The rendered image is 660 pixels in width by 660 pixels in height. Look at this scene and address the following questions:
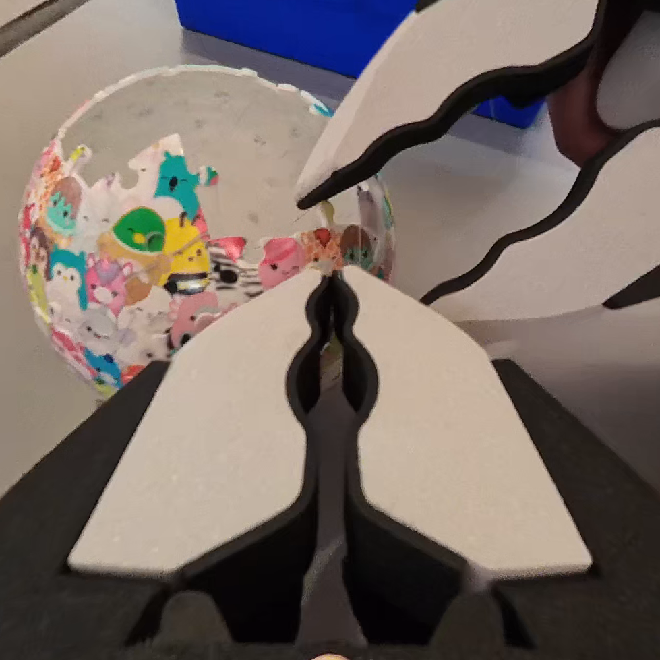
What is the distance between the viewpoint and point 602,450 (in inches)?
3.08

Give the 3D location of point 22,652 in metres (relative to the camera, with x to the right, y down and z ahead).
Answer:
(-0.031, 0.033, 0.057)

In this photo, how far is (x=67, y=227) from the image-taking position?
0.472 feet

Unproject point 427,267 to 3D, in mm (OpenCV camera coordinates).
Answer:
(54, -36, 299)

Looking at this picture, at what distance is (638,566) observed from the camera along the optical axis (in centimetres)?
6.3

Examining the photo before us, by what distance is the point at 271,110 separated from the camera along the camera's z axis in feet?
0.522

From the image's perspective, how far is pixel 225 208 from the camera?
0.139m

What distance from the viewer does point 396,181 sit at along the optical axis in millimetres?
334

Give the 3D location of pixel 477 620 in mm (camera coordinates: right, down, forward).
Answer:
(16, 31, 58)

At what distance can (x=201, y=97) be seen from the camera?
15.4 centimetres

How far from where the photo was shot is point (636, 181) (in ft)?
0.382

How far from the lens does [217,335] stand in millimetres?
102
